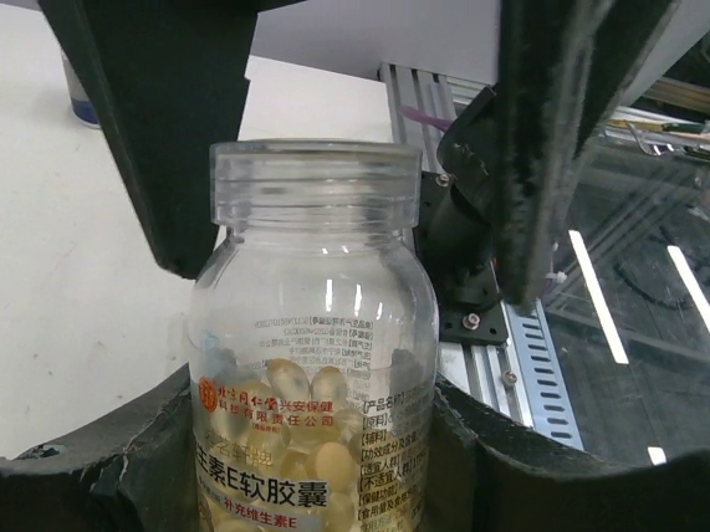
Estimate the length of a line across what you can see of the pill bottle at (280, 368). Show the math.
Actual size ~ 4.7 cm
Opposite edges: (190, 368), (434, 368)
Apparent size = 434 - 190 = 244 px
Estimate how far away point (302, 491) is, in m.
0.083
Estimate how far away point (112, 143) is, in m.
0.102
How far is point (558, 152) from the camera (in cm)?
6.4
